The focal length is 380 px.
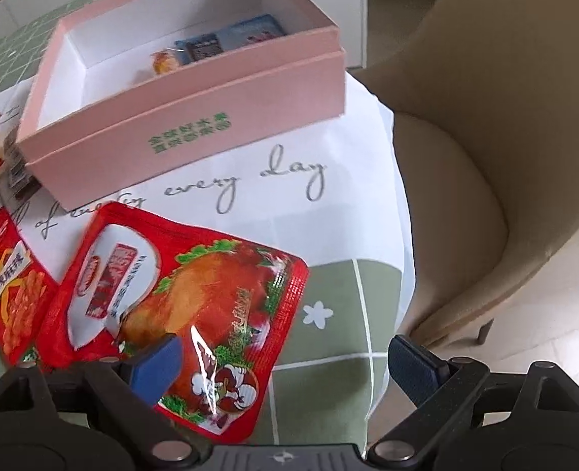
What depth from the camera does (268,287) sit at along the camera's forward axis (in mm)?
179

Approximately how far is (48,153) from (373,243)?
19.4cm

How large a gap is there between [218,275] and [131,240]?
5.9 centimetres

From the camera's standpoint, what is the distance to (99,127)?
186 millimetres

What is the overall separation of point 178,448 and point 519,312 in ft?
3.548

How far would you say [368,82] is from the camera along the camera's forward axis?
679 millimetres

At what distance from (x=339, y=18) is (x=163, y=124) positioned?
1.352m

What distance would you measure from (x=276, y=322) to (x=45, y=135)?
164 mm

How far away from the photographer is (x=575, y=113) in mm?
351

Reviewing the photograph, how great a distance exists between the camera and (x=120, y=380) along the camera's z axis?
0.255ft

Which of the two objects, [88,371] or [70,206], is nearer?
[88,371]

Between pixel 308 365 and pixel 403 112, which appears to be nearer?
pixel 308 365

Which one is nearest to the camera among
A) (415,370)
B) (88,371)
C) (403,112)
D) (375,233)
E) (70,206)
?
(88,371)

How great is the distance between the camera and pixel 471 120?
57.0cm

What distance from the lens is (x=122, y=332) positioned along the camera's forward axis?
6.41 inches

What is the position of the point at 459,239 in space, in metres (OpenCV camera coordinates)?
(0.270, 0.005, 0.560)

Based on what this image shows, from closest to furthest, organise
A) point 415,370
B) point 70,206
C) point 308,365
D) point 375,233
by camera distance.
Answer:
point 415,370 < point 308,365 < point 375,233 < point 70,206

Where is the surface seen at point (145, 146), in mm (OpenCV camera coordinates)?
(-86, -54, 210)

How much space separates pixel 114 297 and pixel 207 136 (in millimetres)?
110

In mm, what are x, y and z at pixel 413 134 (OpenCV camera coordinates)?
(235, -192, 672)

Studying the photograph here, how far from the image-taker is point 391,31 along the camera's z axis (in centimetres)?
160.6

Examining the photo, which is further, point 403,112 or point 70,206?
point 403,112

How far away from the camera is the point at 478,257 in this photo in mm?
543
